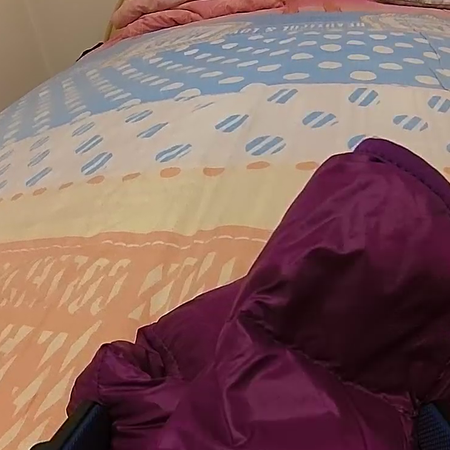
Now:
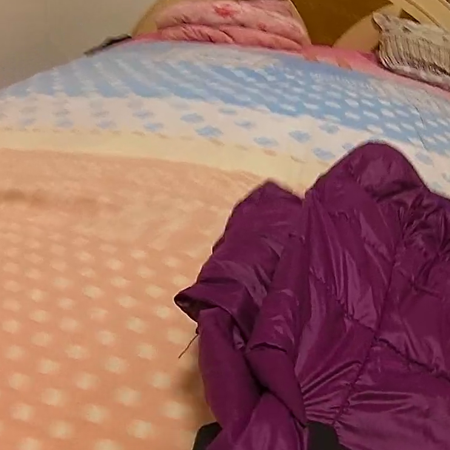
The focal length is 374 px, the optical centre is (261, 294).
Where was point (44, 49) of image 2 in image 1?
[22, 83]
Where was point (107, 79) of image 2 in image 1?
[36, 113]
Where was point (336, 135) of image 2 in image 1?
[297, 103]
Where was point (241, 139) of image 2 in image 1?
[141, 159]
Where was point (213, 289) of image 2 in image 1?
moved
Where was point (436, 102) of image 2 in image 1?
[449, 25]
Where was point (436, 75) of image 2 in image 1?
out of view
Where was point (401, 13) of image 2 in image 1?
out of view
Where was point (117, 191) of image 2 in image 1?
out of view
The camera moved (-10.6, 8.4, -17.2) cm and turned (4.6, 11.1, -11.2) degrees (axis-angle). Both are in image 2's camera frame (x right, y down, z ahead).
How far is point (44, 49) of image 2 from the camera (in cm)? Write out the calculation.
Match in image 1: (22, 83)
Lens distortion: too large to triangulate
Depth ~ 146.4 cm
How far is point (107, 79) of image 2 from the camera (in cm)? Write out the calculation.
Match in image 1: (36, 113)
Lens distortion: too large to triangulate
Depth ~ 63.2 cm
